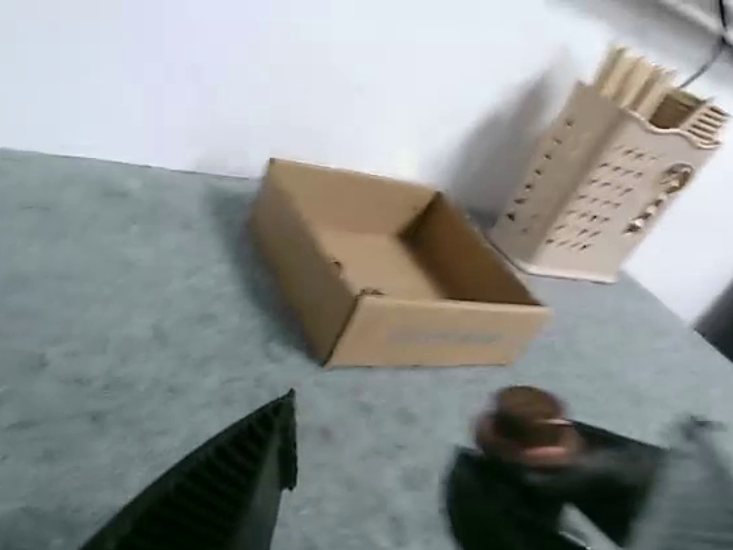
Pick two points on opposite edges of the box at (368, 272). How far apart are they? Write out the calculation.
Real size ≈ 18.5 cm
Opposite edges: (265, 255), (537, 302)
Size in pixels = √((537 − 265)² + (302 − 255)²) = 276 px
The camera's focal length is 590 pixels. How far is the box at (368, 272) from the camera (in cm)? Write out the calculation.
Distance = focal length × real size / size in pixels = 590 × 18.5 / 276 = 39.5 cm
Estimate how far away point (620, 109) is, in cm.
48.6
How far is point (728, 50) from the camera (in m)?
0.689
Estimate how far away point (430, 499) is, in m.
0.285
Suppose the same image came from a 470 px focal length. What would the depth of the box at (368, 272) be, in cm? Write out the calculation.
Distance = focal length × real size / size in pixels = 470 × 18.5 / 276 = 31.5 cm
